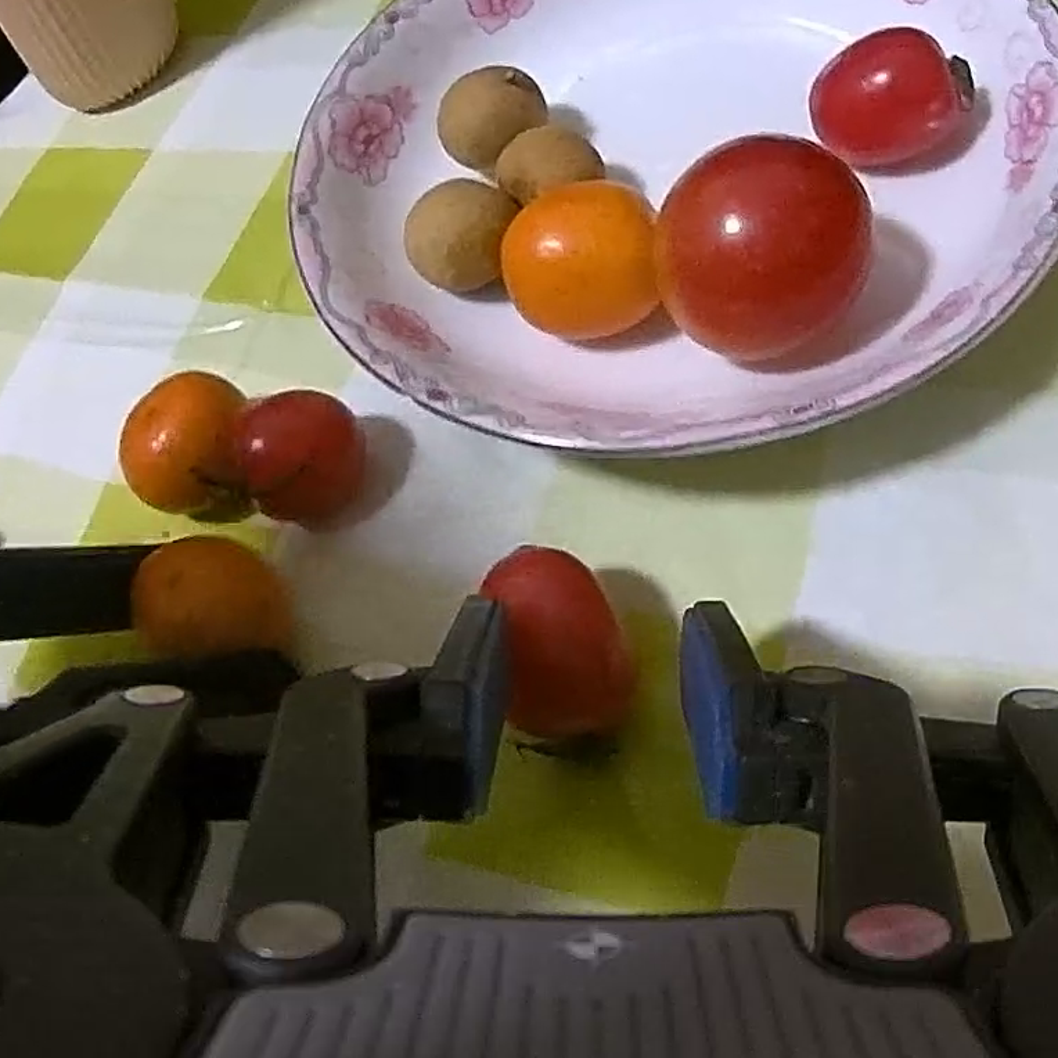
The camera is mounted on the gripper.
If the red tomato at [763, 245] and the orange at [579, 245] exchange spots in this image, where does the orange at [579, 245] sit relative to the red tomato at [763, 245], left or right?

Right

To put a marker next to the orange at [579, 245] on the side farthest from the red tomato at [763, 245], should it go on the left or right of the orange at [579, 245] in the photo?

Left

